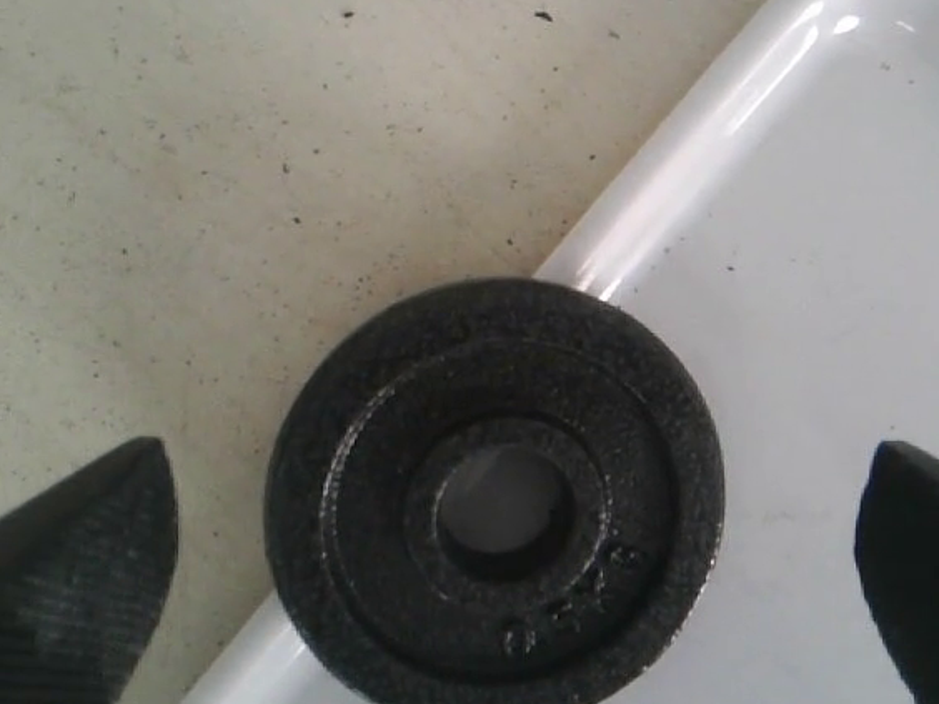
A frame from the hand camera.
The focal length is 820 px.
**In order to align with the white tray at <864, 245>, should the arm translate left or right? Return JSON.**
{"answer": "right"}

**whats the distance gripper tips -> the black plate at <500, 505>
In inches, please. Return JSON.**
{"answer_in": 2.3}

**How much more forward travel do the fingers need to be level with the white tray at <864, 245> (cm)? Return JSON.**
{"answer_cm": 7.6}

